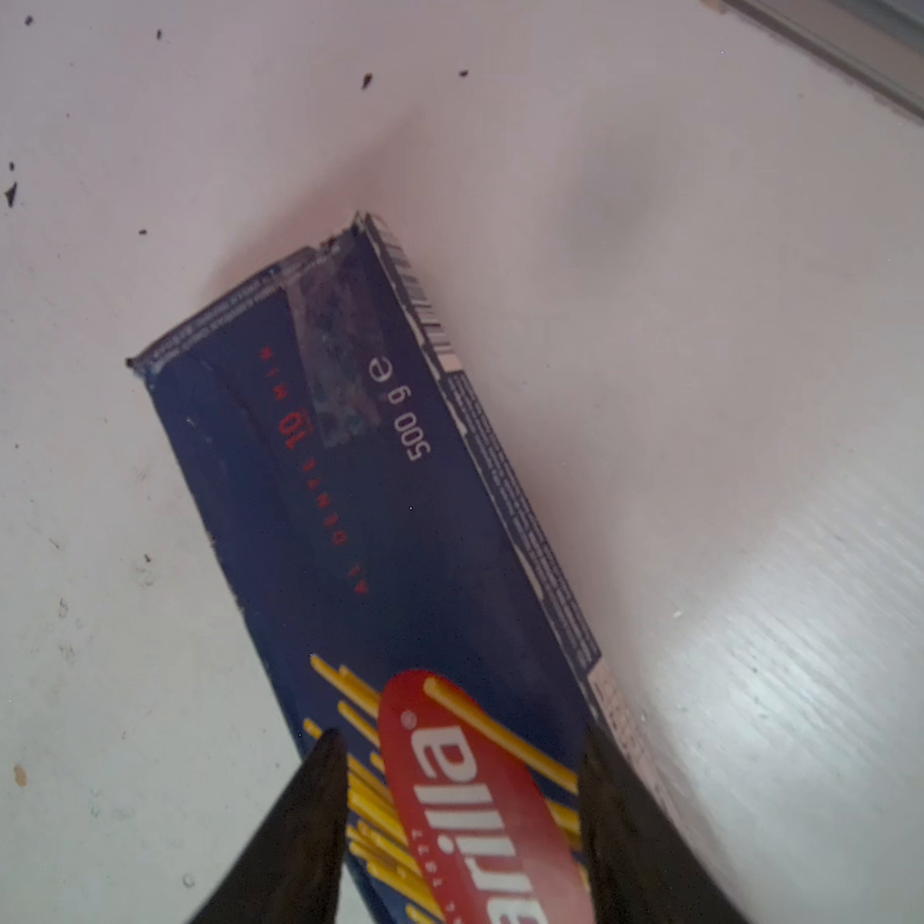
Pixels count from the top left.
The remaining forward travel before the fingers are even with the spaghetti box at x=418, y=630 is 2.0 cm.
